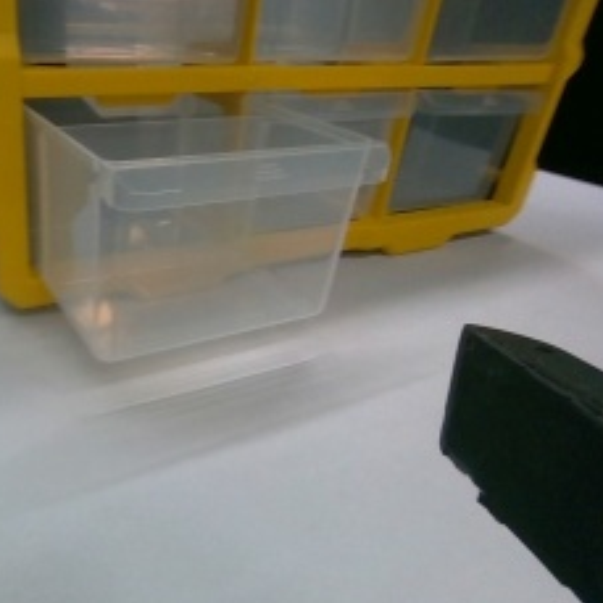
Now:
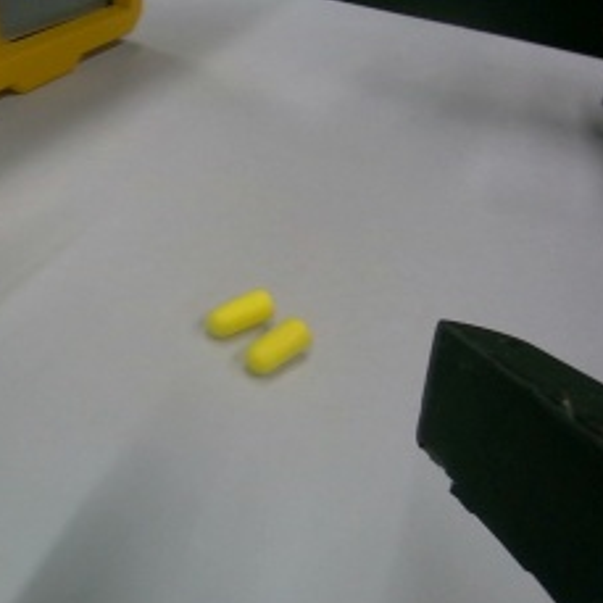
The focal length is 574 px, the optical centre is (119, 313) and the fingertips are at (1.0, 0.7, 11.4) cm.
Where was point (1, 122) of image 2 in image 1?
[367, 273]
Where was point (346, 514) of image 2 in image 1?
out of view
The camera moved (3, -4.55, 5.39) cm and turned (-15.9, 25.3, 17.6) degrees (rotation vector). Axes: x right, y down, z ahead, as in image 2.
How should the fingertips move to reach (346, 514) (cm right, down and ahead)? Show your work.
Match in image 1: out of view, so can't triangulate
Estimated depth ≈ 16.3 cm
Right of the camera = (x - centre x) · depth / focal length = (346 - 119) · 16.3 / 574 = 6.4 cm
Down from the camera = (y - centre y) · depth / focal length = (514 - 313) · 16.3 / 574 = 5.7 cm
From the fingertips = (right, down, depth) - fingertips = (6.4, 5.7, 16.3) - (1.0, 0.7, 11.4) = (5.4, 5.0, 4.9) cm
Between the fingers? no
